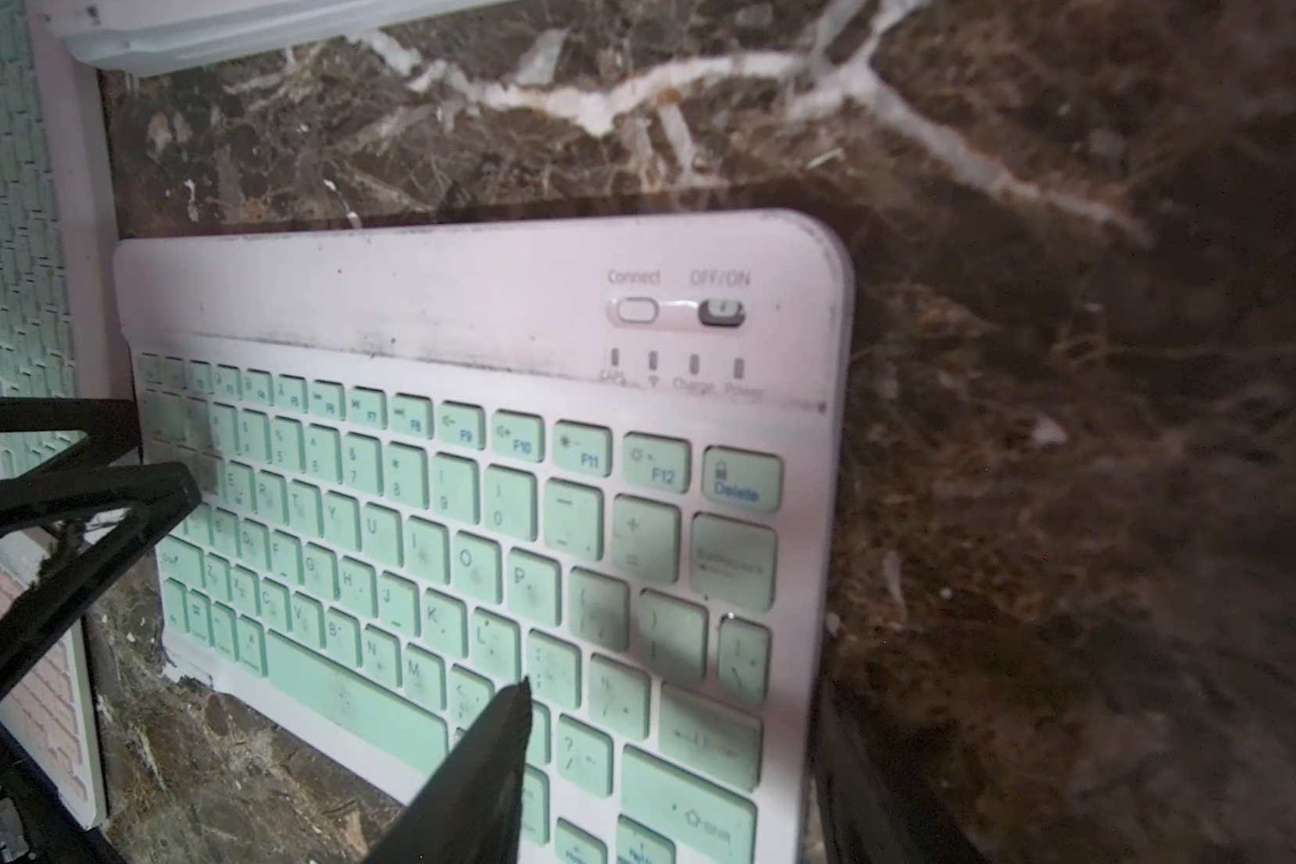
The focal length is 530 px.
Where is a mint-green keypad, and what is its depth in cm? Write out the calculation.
Pixel: (573, 504)
Edge pixels: (573, 483), (573, 554)
Size in pixels = 554 − 483 = 71 px
Actual size ≈ 1.3 cm
Depth = focal length × actual size / size in pixels = 530 × 1.3 / 71 = 9.7 cm
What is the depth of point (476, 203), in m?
0.116
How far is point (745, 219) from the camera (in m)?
0.085
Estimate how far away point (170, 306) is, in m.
0.163
